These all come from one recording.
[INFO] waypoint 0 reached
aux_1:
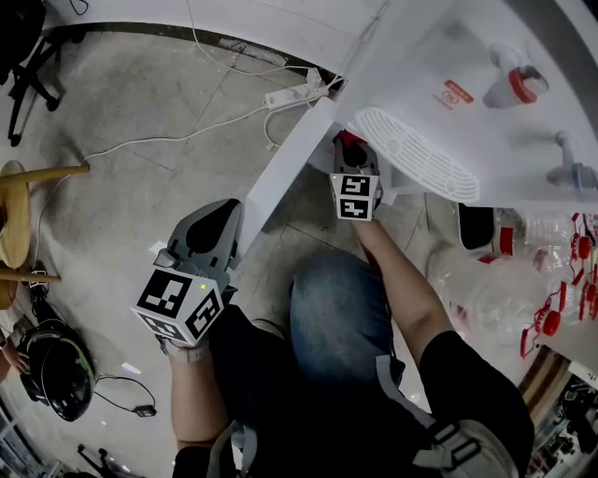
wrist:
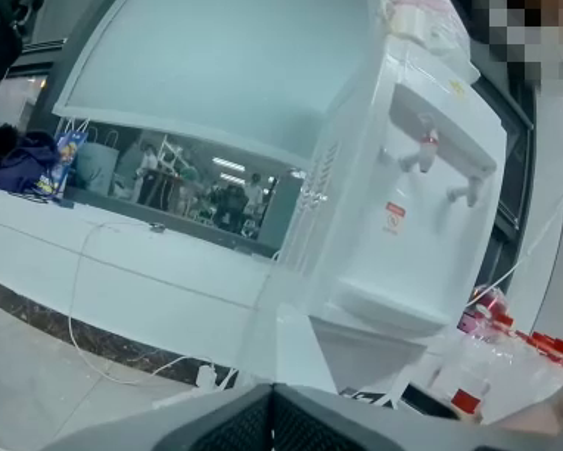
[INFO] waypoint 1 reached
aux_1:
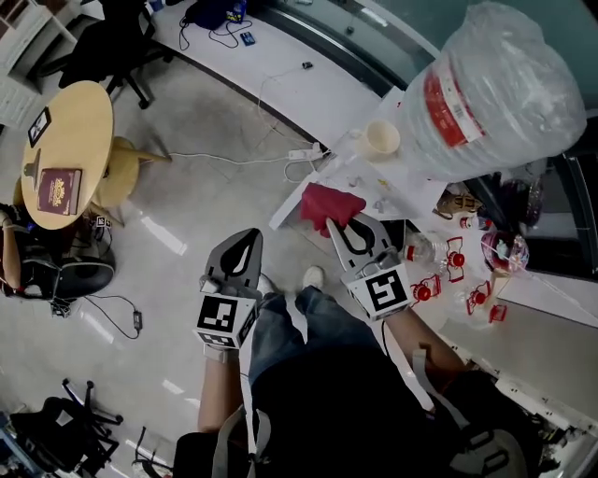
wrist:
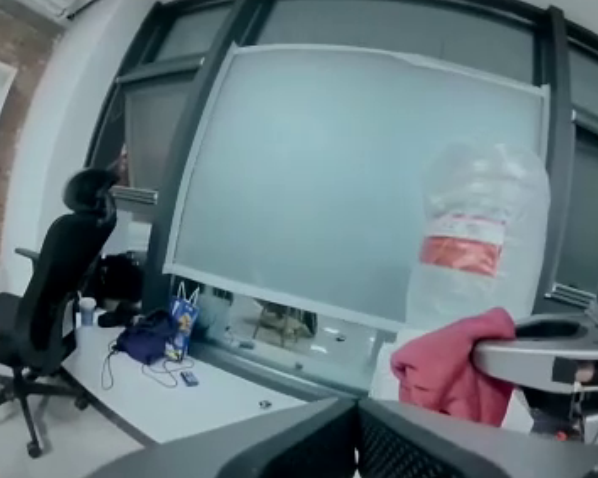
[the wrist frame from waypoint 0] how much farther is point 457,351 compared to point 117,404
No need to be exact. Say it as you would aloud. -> thirty-five centimetres
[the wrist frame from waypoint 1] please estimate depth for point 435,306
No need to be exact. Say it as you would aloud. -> forty centimetres
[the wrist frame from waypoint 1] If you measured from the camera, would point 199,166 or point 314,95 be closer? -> point 314,95
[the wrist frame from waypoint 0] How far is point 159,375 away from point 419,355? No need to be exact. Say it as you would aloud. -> sixty-five centimetres
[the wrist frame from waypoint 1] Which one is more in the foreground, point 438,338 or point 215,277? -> point 438,338
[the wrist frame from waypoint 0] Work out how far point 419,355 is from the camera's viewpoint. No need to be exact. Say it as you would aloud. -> thirty-four centimetres
